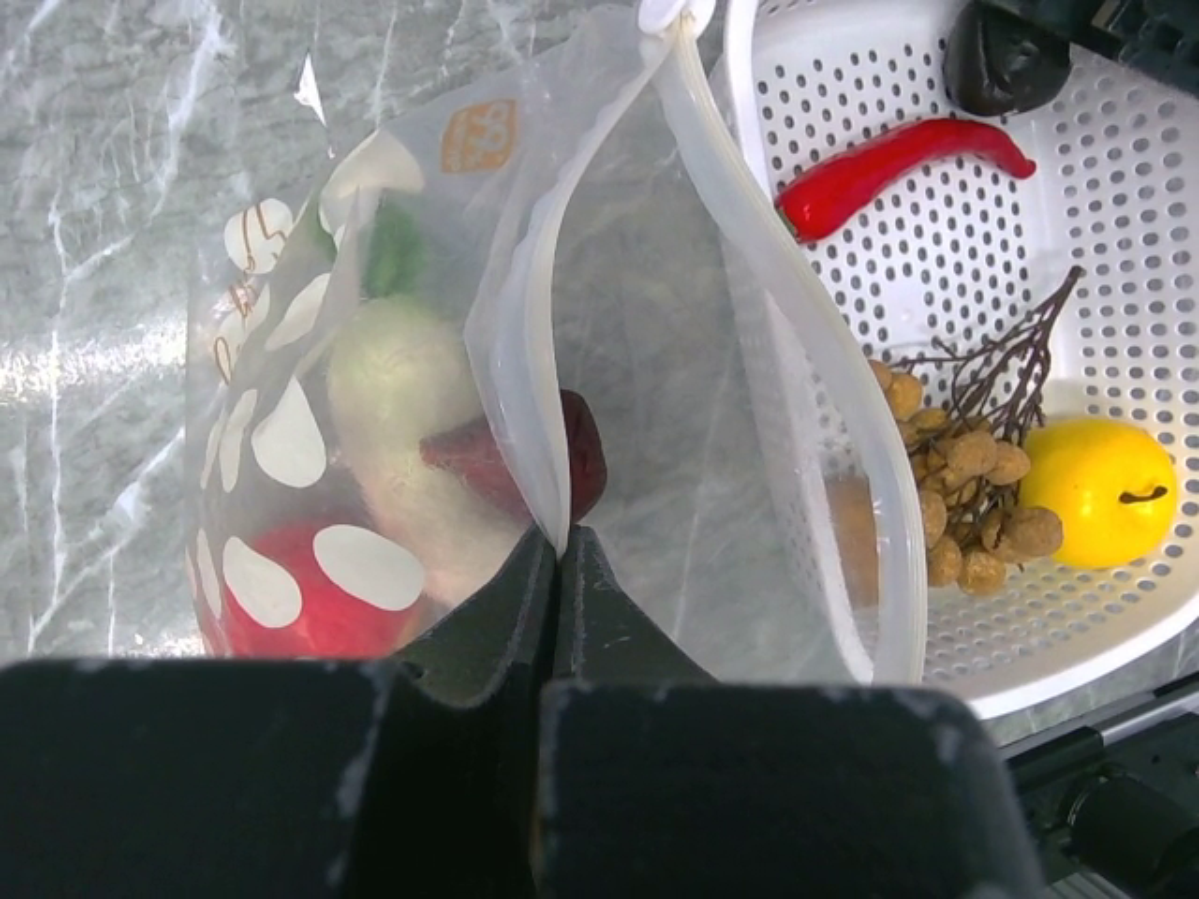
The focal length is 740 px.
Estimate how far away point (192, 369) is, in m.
0.307
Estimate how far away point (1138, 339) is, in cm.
38.2
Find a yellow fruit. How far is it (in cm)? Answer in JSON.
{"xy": [1106, 491], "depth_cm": 35.6}
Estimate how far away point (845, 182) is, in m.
0.341
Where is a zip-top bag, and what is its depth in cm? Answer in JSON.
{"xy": [619, 338], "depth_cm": 35.4}
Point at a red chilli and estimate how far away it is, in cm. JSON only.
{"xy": [900, 169], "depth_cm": 35.3}
